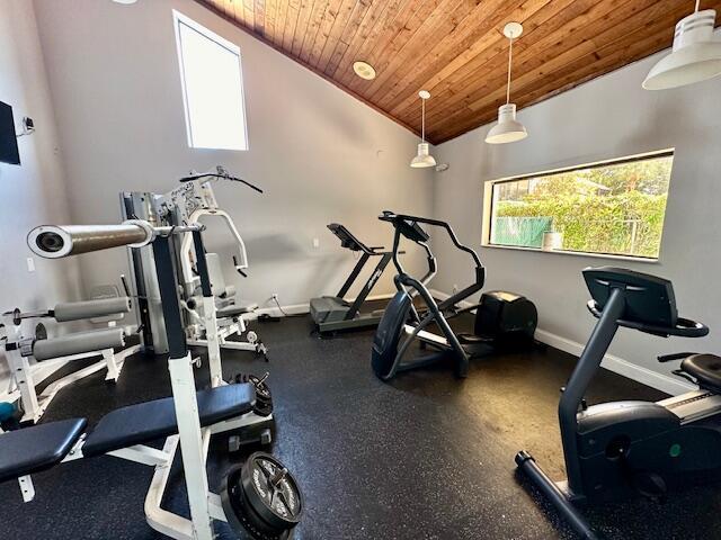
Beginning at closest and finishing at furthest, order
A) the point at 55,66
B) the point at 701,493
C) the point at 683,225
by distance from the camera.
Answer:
the point at 701,493 → the point at 683,225 → the point at 55,66

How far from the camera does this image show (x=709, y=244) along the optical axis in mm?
2062

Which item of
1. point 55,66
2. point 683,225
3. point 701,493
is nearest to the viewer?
point 701,493

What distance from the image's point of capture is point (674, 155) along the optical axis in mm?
2191

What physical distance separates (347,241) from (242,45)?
2.78 m

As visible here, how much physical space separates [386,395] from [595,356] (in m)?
1.47

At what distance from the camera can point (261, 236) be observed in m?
4.17

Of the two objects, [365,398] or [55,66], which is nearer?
[365,398]

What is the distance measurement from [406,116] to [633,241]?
319 cm

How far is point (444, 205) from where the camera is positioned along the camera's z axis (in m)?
4.77

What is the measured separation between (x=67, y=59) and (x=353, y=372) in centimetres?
433

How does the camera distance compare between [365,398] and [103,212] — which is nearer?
[365,398]

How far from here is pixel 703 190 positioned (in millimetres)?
2072

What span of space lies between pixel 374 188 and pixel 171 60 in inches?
116

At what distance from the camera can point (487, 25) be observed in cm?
245

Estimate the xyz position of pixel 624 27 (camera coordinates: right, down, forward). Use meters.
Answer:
(1.85, -1.70, 2.11)

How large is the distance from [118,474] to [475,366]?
2696 millimetres

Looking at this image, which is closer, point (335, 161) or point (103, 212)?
point (103, 212)

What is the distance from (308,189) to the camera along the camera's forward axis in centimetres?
433

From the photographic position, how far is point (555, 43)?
2400 mm

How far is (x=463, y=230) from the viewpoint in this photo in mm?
4371

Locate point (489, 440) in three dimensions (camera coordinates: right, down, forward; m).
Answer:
(0.80, 1.06, 1.87)

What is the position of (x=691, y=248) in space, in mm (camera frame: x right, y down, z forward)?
(2360, -157, 2148)
